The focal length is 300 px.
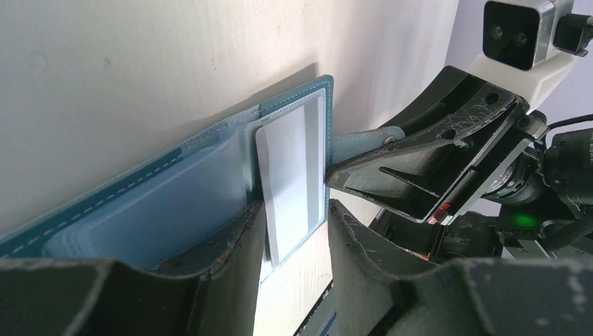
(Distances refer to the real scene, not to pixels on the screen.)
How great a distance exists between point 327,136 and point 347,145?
24 mm

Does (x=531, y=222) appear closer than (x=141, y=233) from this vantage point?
No

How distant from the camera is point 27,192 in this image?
0.07 metres

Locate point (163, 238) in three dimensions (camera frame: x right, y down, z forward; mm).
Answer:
(-45, 23, 100)

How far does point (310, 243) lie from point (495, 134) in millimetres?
145

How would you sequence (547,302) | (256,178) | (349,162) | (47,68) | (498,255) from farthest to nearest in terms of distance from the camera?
(498,255) > (349,162) > (256,178) > (47,68) > (547,302)

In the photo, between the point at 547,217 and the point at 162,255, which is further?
the point at 547,217

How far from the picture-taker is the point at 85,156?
7.9 centimetres

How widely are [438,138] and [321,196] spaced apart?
8.1 centimetres

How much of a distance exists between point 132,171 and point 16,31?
4.2 cm

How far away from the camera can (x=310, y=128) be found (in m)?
0.16

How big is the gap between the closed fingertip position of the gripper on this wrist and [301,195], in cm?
2.4

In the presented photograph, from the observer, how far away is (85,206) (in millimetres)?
80

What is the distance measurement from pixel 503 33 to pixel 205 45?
0.656 feet

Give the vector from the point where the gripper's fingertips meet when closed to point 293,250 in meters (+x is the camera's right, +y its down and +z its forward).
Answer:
(-0.001, 0.033, 0.036)

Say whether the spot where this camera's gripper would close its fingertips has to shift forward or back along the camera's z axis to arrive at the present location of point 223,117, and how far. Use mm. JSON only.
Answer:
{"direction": "back", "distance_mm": 31}

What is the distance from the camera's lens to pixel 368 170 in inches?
7.55

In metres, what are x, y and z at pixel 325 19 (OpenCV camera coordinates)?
(0.015, -0.081, 0.162)

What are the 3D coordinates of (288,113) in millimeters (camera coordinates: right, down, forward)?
(-4, -26, 142)

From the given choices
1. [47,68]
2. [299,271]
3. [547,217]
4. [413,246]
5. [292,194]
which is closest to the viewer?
[47,68]

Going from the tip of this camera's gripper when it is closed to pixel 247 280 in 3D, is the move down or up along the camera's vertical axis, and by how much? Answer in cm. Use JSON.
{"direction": "down", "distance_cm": 1.7}

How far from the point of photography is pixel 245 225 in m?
0.11

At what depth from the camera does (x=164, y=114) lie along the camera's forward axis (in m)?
0.10

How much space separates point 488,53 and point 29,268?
26.5cm

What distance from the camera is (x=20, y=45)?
0.205ft

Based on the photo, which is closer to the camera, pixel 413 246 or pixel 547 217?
pixel 547 217

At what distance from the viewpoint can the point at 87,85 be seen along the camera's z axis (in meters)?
0.07
